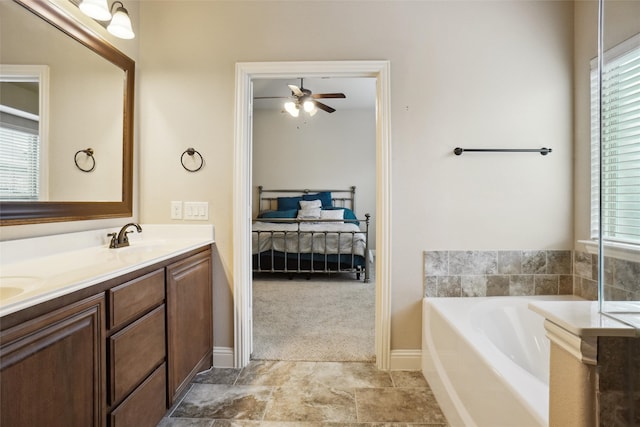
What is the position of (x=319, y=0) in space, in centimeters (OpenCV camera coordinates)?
(0, -145, 195)

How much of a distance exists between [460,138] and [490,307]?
1112mm

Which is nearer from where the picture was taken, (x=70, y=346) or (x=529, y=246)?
(x=70, y=346)

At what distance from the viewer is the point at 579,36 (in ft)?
6.22

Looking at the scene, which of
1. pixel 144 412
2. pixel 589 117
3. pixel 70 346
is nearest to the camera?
pixel 70 346

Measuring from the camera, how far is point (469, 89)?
1.94 meters

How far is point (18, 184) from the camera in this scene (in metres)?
1.24

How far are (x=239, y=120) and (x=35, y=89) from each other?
3.27ft

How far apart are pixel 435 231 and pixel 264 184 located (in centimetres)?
447

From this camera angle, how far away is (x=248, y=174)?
2010 mm

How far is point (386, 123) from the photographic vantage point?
75.7 inches

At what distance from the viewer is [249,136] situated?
6.70ft

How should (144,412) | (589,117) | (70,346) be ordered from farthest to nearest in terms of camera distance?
1. (589,117)
2. (144,412)
3. (70,346)

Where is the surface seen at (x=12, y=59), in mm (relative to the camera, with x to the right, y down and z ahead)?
(-1316, -659, 1223)

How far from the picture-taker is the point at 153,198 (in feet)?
6.57

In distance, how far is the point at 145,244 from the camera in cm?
179

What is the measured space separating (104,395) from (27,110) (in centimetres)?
127

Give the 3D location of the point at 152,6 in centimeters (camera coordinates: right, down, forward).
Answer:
(-116, -143, 198)

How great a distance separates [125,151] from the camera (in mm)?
1870

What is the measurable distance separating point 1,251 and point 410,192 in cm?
211

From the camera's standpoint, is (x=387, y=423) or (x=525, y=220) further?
(x=525, y=220)

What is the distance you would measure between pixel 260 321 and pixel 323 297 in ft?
3.05

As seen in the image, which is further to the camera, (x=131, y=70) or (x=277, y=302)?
(x=277, y=302)
